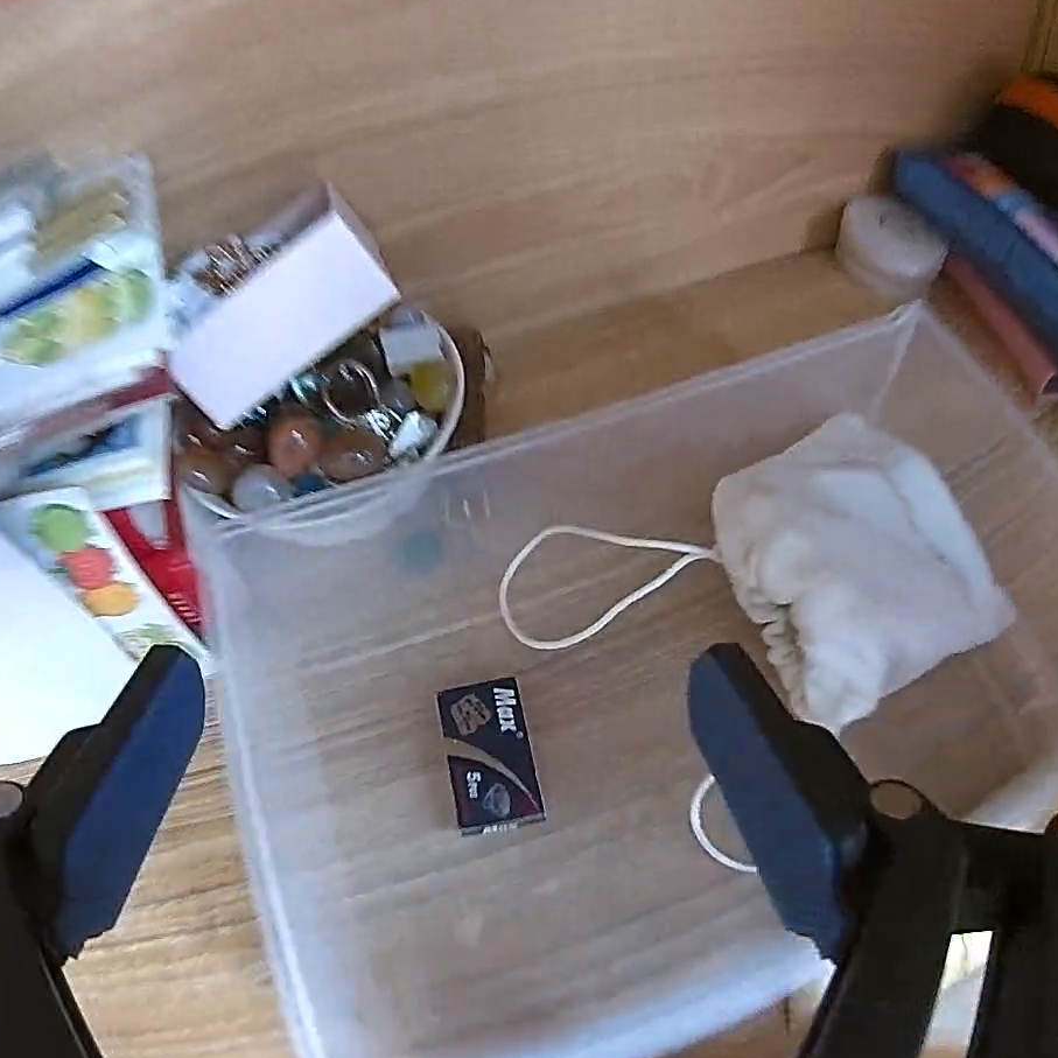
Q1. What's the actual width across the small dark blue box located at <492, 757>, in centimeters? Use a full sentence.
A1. The breadth of the small dark blue box located at <492, 757> is about 2.6 cm.

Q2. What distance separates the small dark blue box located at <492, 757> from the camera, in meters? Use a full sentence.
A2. In this image, the depth of the small dark blue box located at <492, 757> is roughly 0.206 m.

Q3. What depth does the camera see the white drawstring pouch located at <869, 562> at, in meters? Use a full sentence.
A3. The white drawstring pouch located at <869, 562> is at a depth of 0.175 m.

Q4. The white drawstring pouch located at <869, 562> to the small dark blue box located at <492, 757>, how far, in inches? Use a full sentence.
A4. The segment joining the white drawstring pouch located at <869, 562> and the small dark blue box located at <492, 757> has a length of 4.9 in.

